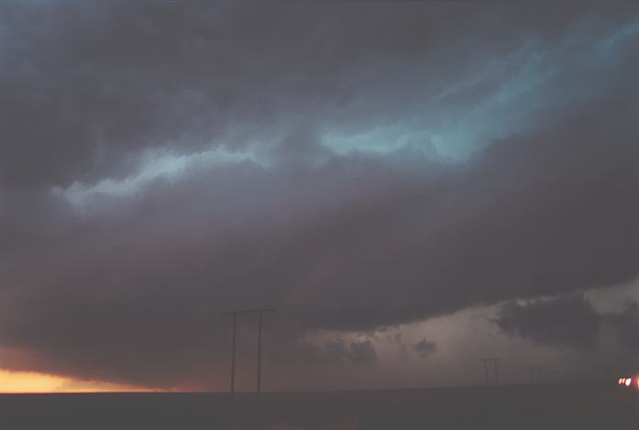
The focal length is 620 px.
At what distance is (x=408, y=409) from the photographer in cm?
7288

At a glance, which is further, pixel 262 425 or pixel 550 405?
pixel 550 405

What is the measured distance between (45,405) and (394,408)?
43419 millimetres

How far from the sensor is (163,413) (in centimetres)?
6316

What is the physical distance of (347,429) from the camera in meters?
53.2

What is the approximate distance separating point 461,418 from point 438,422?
500 cm

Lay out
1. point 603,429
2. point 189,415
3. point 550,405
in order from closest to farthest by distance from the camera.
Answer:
point 603,429
point 189,415
point 550,405

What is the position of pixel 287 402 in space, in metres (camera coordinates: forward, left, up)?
(73.38, 3.82, -22.39)

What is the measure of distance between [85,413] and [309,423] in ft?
78.0

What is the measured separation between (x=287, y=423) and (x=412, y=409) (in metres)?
20.6

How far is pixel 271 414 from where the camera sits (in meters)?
63.8

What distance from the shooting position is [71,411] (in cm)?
6650

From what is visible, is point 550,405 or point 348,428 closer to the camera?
point 348,428

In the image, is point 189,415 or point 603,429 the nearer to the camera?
point 603,429

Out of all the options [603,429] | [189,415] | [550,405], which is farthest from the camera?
[550,405]

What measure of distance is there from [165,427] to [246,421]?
930 cm

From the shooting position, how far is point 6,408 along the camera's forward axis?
2790 inches

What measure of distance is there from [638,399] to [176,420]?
55.7m

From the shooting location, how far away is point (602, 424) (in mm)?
55531

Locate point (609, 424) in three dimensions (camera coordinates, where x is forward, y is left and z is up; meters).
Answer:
(55.72, -26.21, -19.00)

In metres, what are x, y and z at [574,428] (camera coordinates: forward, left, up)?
(52.81, -21.86, -18.32)

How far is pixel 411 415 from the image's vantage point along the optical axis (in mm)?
64938

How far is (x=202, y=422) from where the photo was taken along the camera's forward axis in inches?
2299
